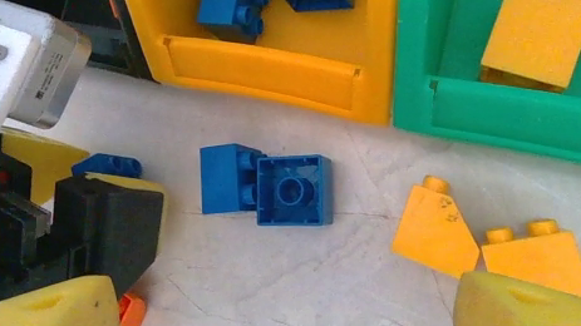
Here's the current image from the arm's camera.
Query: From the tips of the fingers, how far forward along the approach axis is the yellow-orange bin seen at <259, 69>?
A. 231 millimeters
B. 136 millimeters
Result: B.
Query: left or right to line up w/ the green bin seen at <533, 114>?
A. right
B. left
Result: A.
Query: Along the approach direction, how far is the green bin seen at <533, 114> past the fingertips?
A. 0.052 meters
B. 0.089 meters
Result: B.
